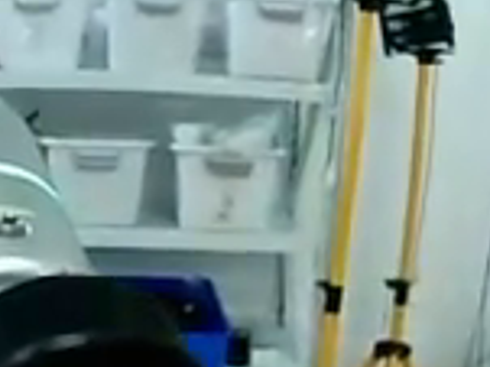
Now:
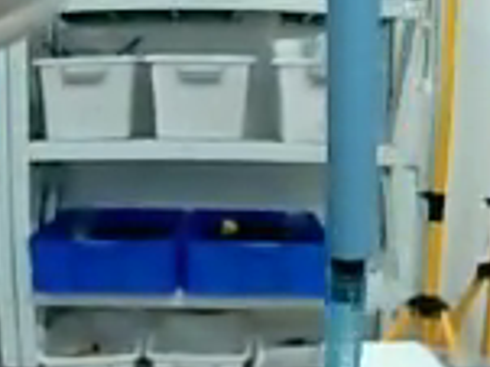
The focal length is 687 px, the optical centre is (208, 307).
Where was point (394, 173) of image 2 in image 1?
[294, 255]
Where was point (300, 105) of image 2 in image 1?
[197, 193]
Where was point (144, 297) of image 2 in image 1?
out of view
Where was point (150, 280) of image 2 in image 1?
out of view
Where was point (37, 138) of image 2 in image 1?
out of view
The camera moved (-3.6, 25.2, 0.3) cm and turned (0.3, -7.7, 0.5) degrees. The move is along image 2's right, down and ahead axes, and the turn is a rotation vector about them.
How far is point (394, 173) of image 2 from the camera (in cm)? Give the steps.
Match in image 1: (294, 255)
Lens distortion: too large to triangulate
Depth ≈ 224.0 cm
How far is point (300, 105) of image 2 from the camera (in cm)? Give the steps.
Match in image 1: (197, 193)
Lens distortion: too large to triangulate
Depth ≈ 178.8 cm
